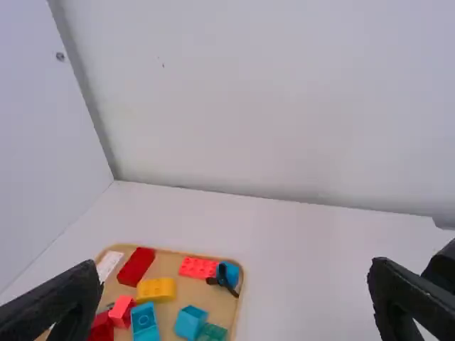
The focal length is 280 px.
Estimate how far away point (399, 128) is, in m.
0.490
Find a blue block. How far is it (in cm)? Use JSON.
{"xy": [190, 322], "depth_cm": 36.6}
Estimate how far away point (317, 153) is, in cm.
55.8
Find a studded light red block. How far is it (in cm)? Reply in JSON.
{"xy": [198, 268], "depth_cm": 45.9}
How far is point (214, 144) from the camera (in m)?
0.611
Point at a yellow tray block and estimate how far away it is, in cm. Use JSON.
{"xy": [156, 289], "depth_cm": 42.0}
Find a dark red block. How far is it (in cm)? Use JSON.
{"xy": [136, 266], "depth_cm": 46.0}
